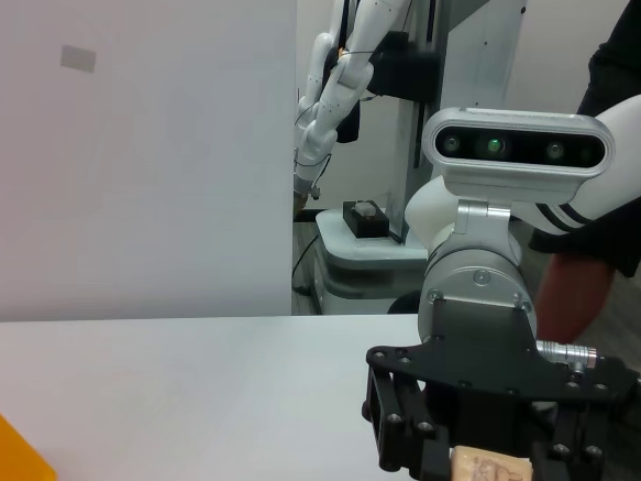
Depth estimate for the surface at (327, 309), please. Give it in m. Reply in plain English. In camera coordinates, the surface at (327, 309) has a depth of 2.140m.
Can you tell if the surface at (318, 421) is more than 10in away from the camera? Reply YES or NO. YES
